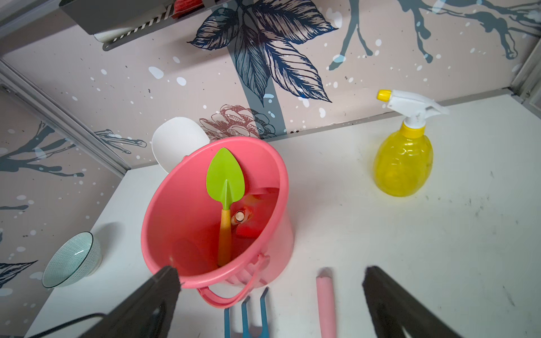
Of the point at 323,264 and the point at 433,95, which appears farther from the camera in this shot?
the point at 433,95

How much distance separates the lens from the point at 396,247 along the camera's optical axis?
31.8 cm

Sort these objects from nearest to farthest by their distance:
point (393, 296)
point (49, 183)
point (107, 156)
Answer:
point (393, 296) → point (49, 183) → point (107, 156)

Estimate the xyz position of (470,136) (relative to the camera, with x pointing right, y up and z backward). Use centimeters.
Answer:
(41.8, 6.0, -39.7)

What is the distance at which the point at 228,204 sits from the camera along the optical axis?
0.363m

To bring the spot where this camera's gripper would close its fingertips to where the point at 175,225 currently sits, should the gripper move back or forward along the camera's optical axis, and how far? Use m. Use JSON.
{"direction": "forward", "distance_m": 0.203}

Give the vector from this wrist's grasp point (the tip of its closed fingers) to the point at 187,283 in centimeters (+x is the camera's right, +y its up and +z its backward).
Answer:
(-8.8, -6.1, -10.0)

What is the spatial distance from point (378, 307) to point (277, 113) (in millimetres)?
525

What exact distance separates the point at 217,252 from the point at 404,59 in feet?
1.916

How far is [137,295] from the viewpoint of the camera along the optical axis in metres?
0.073

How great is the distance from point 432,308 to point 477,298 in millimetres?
58

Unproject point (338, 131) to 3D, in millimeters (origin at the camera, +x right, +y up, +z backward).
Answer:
(181, 91, -515)

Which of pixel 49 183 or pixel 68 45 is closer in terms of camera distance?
pixel 68 45

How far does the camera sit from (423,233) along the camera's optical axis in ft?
1.043

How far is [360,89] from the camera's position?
0.511 metres

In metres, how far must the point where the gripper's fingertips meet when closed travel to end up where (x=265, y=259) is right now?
0.108

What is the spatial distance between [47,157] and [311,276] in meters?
0.762

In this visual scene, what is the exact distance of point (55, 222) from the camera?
53.5 cm

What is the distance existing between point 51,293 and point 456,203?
89.1 cm

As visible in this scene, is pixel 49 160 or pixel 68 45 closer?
pixel 68 45

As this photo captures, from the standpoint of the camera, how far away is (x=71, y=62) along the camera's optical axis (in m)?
0.474

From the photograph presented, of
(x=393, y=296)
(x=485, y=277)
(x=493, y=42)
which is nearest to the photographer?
(x=393, y=296)

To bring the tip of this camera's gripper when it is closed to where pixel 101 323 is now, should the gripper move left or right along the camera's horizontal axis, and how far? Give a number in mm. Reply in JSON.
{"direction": "left", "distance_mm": 56}

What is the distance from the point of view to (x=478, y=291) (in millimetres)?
260

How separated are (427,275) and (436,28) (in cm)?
46.8

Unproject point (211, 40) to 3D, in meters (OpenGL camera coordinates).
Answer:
(-0.139, 0.273, -0.440)

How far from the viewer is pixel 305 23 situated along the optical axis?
0.414 metres
